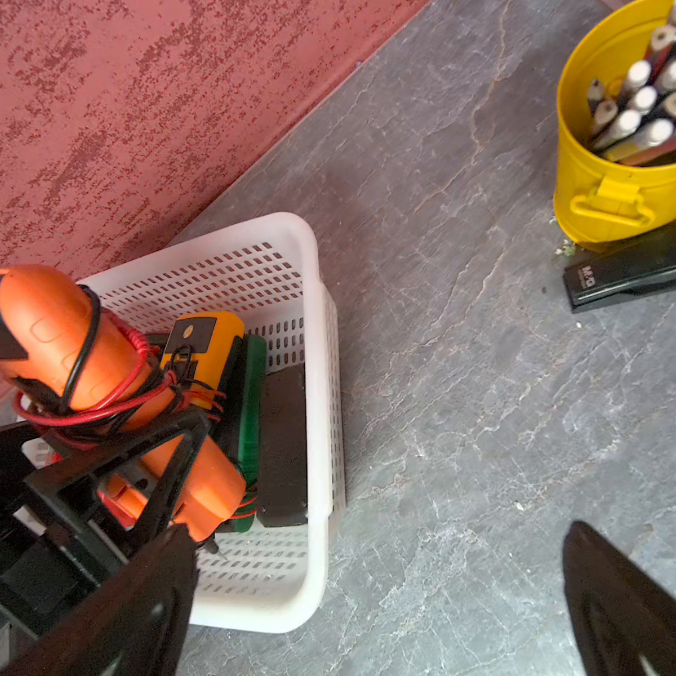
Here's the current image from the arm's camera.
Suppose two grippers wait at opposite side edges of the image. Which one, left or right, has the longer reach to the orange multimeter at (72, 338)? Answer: right
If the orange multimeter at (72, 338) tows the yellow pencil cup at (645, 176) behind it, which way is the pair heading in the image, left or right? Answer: left
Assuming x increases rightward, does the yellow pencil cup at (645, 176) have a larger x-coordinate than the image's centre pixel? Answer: yes
